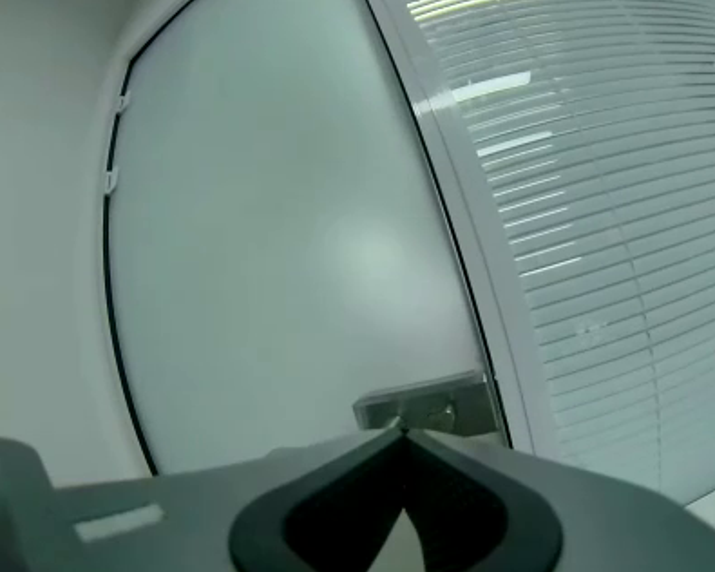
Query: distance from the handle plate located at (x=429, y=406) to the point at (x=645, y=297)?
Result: The straight-line distance between the handle plate located at (x=429, y=406) and the point at (x=645, y=297) is 29.5 cm.
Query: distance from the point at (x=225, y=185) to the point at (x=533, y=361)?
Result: The straight-line distance between the point at (x=225, y=185) and the point at (x=533, y=361) is 54.5 cm.
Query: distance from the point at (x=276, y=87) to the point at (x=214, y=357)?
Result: The straight-line distance between the point at (x=276, y=87) and the point at (x=214, y=357) is 49.1 cm.
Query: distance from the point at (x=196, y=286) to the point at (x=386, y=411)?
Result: The straight-line distance between the point at (x=196, y=286) and the point at (x=386, y=411) is 40.3 cm.
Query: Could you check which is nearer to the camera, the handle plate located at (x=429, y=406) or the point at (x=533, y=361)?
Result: Between the point at (x=533, y=361) and the handle plate located at (x=429, y=406), the nearer to the camera turns out to be the point at (x=533, y=361).
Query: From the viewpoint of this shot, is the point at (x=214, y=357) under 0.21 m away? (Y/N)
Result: N
